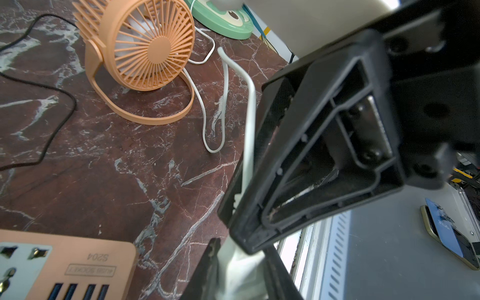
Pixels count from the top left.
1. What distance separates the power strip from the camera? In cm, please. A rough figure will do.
13
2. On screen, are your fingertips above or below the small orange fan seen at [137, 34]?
below
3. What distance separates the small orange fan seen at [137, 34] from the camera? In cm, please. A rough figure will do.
20
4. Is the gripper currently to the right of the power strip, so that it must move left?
yes
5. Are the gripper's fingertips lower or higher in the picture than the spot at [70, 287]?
higher
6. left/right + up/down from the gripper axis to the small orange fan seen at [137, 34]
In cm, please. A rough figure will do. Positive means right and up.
[-12, 11]
